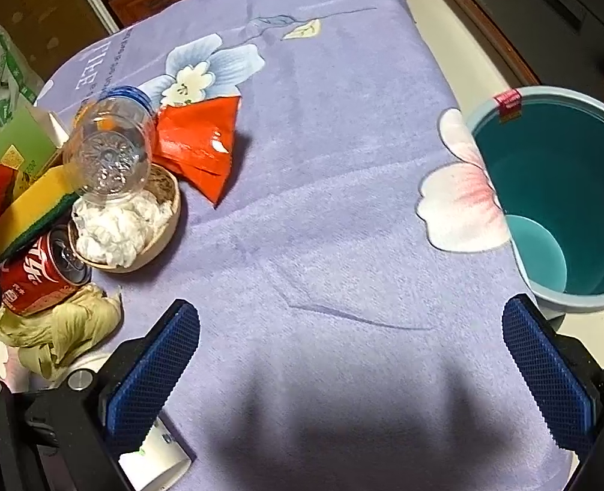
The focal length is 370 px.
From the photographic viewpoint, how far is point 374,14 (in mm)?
322

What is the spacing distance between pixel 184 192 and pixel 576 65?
0.70 meters

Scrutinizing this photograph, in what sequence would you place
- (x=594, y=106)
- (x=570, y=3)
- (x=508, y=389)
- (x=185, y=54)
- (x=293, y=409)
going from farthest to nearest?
(x=570, y=3) → (x=185, y=54) → (x=594, y=106) → (x=293, y=409) → (x=508, y=389)

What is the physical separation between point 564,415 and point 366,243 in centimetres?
17.5

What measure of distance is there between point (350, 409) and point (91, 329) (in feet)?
0.62

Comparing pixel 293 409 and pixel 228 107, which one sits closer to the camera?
pixel 293 409

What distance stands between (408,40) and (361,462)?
34.0 centimetres

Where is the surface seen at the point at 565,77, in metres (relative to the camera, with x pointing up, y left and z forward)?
(0.328, -0.527, 0.545)

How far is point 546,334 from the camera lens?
79mm

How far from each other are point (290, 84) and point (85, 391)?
299mm

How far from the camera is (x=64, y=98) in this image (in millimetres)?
441

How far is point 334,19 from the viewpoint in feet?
1.10

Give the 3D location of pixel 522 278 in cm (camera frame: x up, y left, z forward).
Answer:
(-2.4, -13.2, 19.4)

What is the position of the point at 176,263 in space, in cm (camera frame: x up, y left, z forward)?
(-1.5, 9.4, 26.5)

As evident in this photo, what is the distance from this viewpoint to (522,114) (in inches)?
12.55

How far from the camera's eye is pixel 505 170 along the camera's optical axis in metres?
0.40

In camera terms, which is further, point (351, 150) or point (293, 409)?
point (351, 150)

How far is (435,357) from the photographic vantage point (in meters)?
0.19

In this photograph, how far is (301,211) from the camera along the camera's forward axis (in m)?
0.25

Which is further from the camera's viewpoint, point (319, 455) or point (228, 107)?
point (228, 107)

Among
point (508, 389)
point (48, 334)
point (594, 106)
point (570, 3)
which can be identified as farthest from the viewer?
point (570, 3)

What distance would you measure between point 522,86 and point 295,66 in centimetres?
79.4

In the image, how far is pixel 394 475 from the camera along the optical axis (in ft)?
0.57
